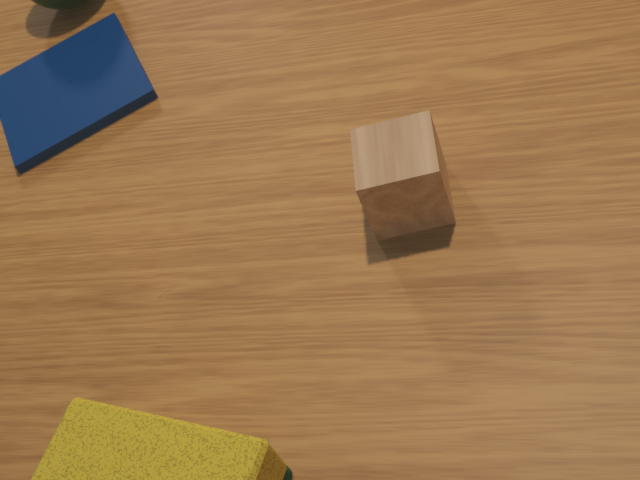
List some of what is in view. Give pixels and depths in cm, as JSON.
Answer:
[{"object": "tile", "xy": [71, 92], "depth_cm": 53.6}]

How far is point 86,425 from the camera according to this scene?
36.3cm

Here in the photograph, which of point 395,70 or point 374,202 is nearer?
point 374,202

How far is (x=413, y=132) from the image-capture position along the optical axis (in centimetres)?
39.5

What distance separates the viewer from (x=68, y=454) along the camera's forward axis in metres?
0.358

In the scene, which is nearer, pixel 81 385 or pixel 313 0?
pixel 81 385

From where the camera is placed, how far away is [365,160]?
0.394 metres

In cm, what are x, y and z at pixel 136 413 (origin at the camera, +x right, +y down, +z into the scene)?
(-7.1, 6.7, 35.9)

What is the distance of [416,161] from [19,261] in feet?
0.719

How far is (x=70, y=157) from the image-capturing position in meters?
0.512

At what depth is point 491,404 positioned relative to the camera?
0.350 m

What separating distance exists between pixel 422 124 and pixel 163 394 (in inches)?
6.34

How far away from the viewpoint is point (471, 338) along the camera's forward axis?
0.369 metres

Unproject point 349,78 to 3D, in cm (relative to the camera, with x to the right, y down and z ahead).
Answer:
(1.5, -8.4, 48.1)

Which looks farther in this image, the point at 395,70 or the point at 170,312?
the point at 395,70

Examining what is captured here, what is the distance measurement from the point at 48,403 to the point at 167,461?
0.098 metres

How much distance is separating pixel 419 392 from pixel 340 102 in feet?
0.567

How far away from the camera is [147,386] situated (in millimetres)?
404
